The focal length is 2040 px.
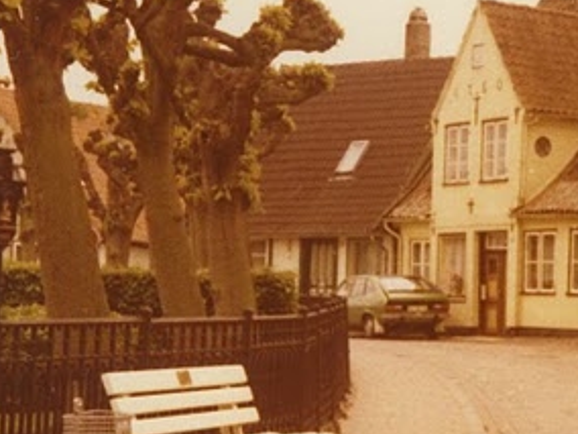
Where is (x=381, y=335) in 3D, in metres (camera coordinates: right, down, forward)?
(2.16, 2.75, 47.56)

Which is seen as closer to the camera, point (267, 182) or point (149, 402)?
point (149, 402)

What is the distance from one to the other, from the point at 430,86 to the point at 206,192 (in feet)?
99.3

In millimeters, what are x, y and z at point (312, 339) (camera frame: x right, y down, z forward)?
(199, 1034, 17321)

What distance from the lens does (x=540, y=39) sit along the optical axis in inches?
2035

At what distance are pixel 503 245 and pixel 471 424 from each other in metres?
31.3

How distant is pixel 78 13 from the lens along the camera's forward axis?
1954 cm

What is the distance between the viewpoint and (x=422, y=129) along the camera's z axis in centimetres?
5726

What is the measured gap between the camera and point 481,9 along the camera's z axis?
5213 centimetres

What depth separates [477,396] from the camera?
79.6ft

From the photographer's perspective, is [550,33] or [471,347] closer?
[471,347]

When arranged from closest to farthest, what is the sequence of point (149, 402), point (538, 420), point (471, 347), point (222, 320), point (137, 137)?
point (149, 402) → point (222, 320) → point (538, 420) → point (137, 137) → point (471, 347)

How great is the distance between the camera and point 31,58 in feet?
64.1

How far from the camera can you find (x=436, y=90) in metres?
57.9

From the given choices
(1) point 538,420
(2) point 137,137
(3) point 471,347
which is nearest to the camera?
(1) point 538,420

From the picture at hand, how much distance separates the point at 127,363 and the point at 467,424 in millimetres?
8195

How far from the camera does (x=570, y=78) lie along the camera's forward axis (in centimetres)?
5149

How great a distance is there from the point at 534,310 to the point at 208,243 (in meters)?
22.3

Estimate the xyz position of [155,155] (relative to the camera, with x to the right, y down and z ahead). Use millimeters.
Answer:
(-1616, -744, 25001)

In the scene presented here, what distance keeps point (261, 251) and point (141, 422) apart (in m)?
49.0

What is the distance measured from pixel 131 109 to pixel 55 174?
448 cm

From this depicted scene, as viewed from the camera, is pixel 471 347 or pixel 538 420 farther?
pixel 471 347

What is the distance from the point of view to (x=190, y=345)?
1321 cm
